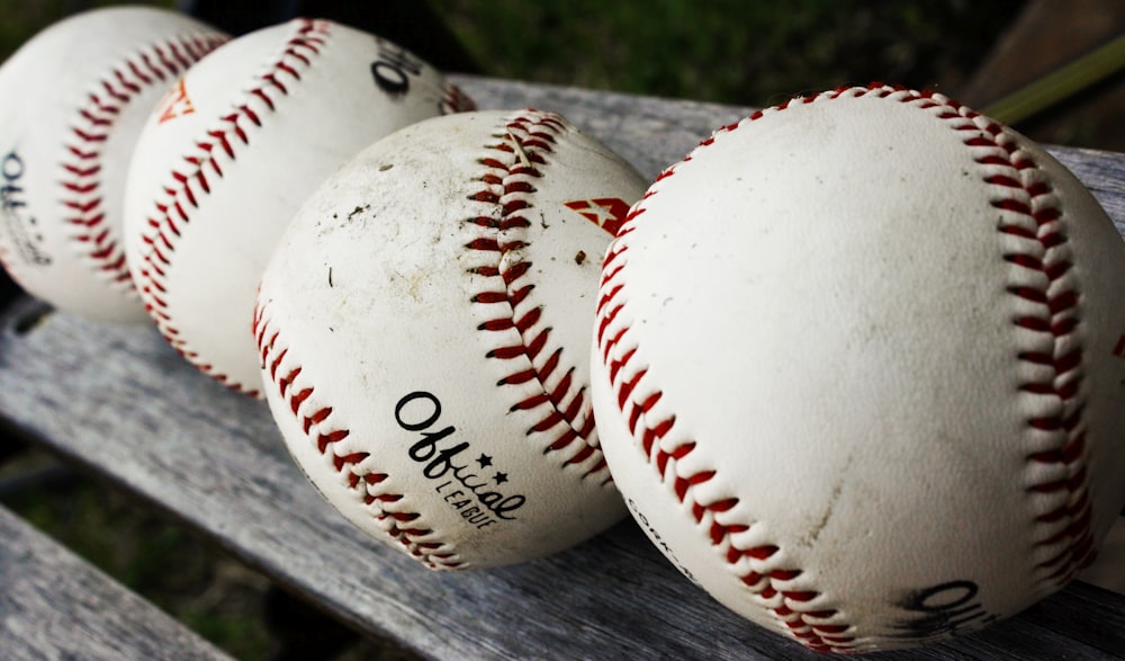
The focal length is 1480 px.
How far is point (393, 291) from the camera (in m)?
0.236
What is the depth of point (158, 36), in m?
0.313
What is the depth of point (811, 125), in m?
0.220
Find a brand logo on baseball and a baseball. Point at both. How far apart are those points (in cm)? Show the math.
Brand logo on baseball: at (456, 464), depth ≈ 23.6 cm
Baseball: at (450, 337), depth ≈ 23.3 cm
Offset in the image plane ≈ 2.0 cm
Depth offset = 23.6 − 23.3 = 0.3 cm
Straight-line distance = √(offset in the image plane² + depth offset²) = √(2.0² + 0.3²) = 2.0 cm
